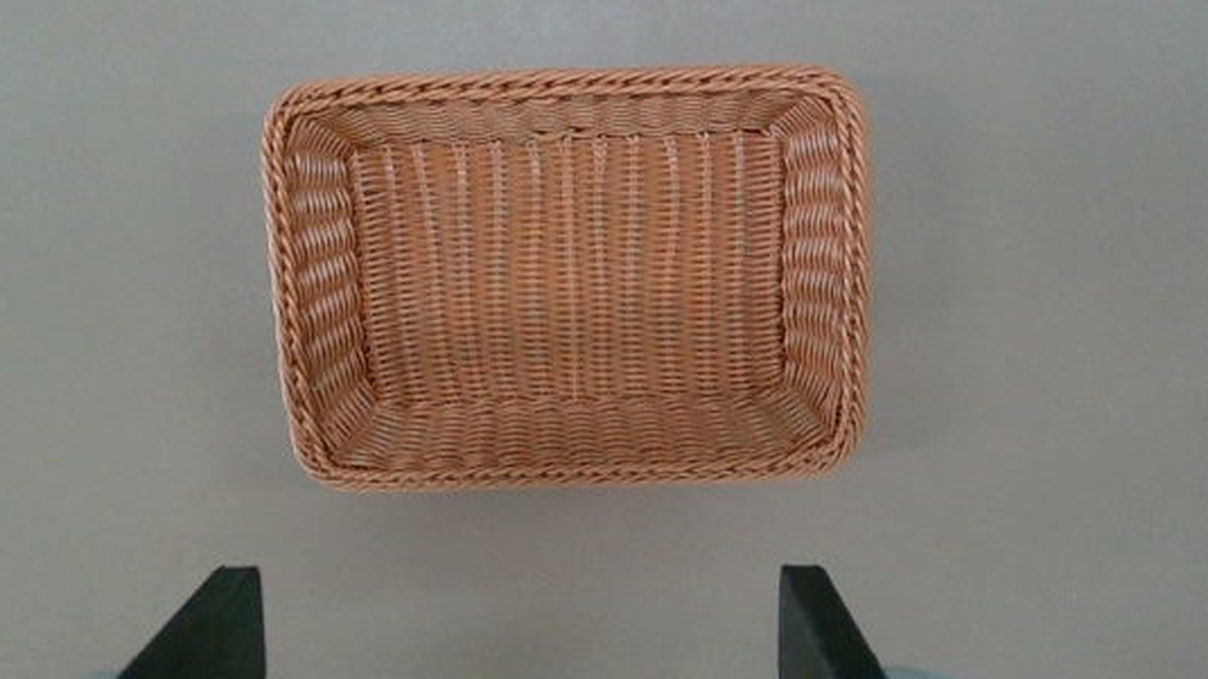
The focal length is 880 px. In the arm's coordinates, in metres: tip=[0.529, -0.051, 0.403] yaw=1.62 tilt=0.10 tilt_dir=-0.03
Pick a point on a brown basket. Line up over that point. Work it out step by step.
Brown basket: pixel (554, 278)
Going straight down, the gripper lands at: (567, 238)
Offset right in the picture ≈ -0.008 m
Offset up in the picture ≈ -0.027 m
Picture right, in the arm's axes = (cos(yaw), sin(yaw)) = (cos(1.62), sin(1.62)) = (-0.049, 0.999)
Picture up, in the arm's axes = (-sin(yaw), cos(yaw)) = (-0.999, -0.049)
Move = offset right × picture right + offset up × picture up = -0.008 × (-0.049, 0.999) + (-0.027) × (-0.999, -0.049) = (0.027, -0.007) m
Goal = tip + move = (0.529, -0.051) + (0.027, -0.007) = (0.556, -0.058) m
Distance to move = √(0.027² + (-0.007)²) = 0.028 m
Lined up already (within 0.02 m)? 0.028 ≥ 0.02, so no
